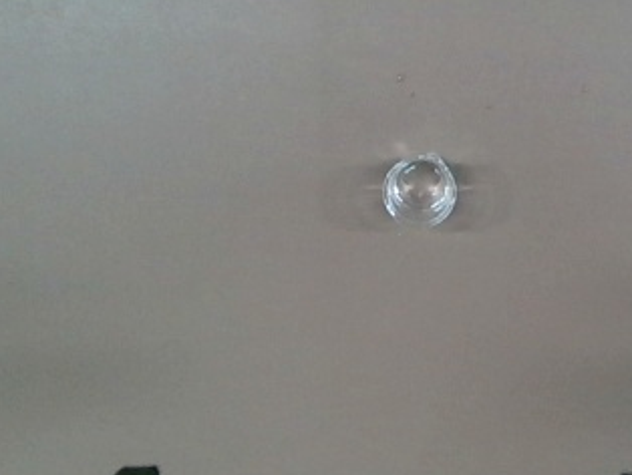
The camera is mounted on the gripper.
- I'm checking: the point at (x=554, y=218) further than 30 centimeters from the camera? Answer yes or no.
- yes
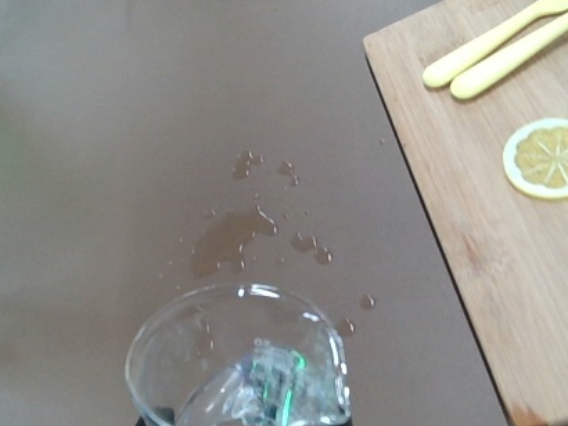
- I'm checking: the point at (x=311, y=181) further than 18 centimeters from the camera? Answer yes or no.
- yes
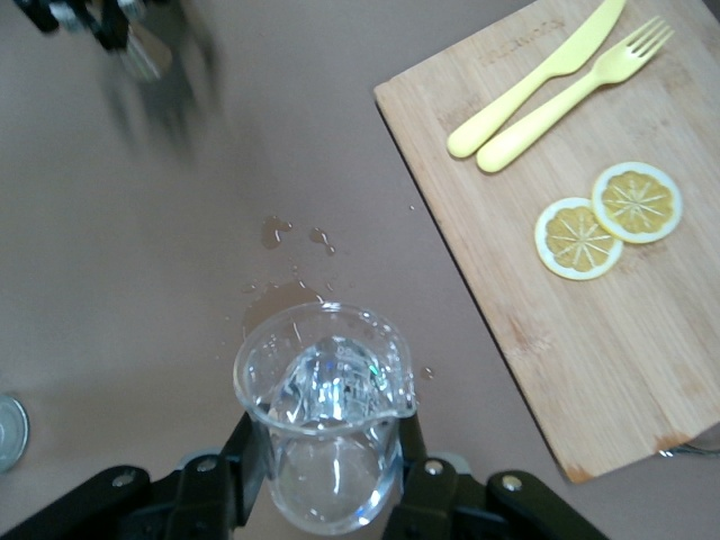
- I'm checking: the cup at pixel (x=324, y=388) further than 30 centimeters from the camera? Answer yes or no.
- no
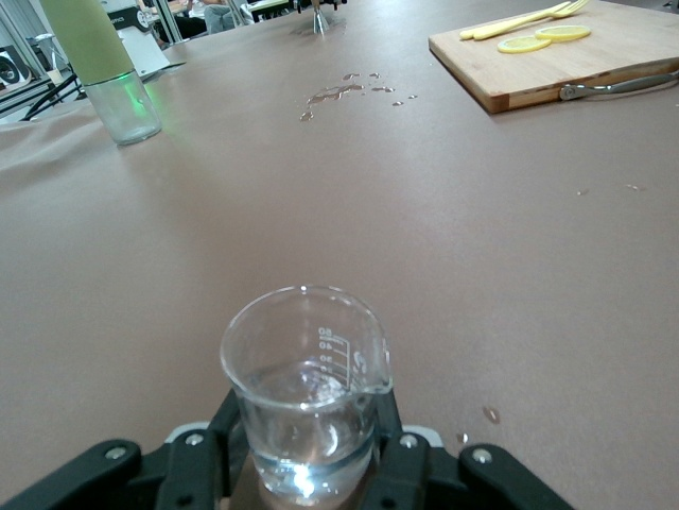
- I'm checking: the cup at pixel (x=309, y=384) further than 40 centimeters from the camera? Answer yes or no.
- no
